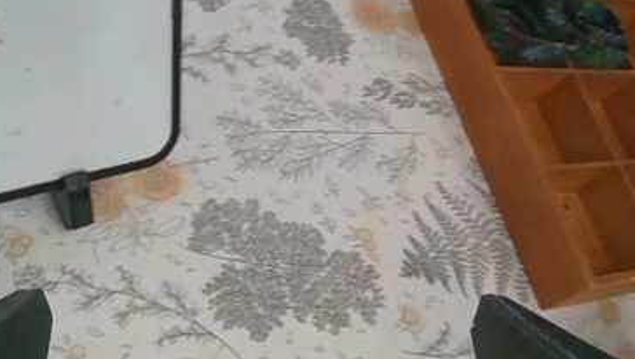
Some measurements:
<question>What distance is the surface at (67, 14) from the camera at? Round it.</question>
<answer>34 centimetres</answer>
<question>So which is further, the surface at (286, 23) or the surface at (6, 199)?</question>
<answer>the surface at (286, 23)</answer>
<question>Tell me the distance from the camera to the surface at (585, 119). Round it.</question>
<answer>60 centimetres</answer>
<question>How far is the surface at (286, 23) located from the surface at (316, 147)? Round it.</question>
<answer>10 centimetres</answer>
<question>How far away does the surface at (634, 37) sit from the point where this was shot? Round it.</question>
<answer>74 centimetres</answer>
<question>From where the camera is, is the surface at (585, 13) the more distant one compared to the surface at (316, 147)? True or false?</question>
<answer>true</answer>
